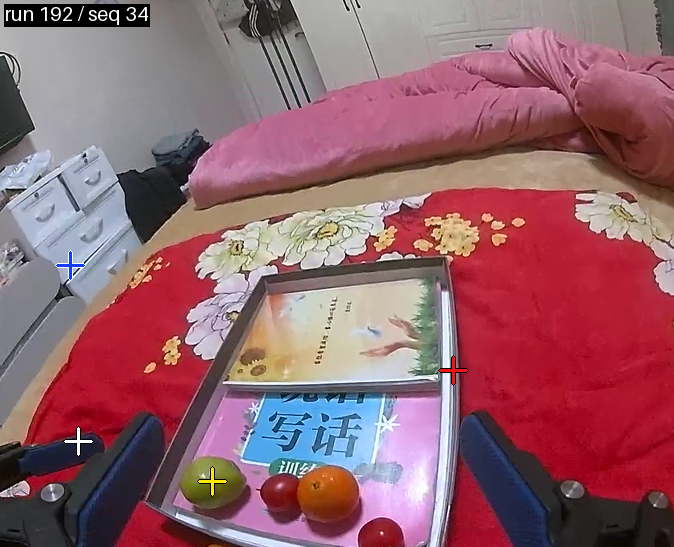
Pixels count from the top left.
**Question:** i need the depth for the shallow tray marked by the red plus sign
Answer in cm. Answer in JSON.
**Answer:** {"value_cm": 26.9}

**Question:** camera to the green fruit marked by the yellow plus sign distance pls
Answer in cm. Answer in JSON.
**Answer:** {"value_cm": 21.8}

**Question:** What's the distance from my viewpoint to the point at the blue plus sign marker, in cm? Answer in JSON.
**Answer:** {"value_cm": 117.1}

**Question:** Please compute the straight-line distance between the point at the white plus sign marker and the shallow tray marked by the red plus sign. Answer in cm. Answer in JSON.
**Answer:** {"value_cm": 27.8}

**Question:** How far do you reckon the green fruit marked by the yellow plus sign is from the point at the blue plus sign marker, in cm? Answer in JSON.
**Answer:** {"value_cm": 139.2}

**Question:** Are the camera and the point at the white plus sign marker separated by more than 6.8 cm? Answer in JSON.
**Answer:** {"value": true}

